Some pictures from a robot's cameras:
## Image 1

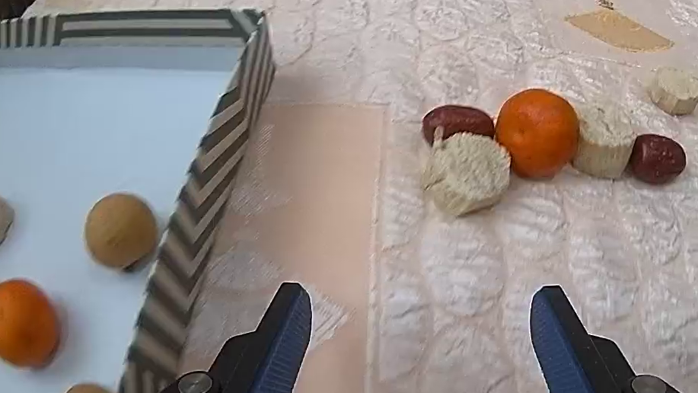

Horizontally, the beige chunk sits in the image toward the right.
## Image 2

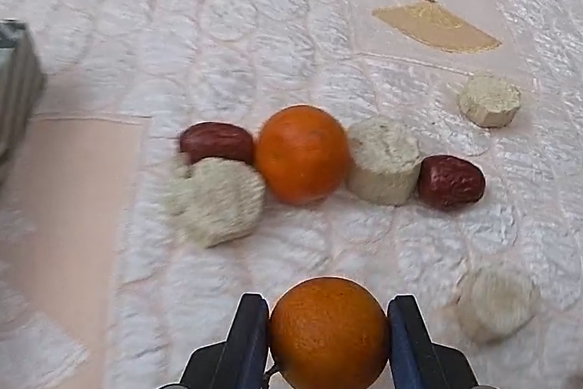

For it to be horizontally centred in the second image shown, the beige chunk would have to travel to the left.
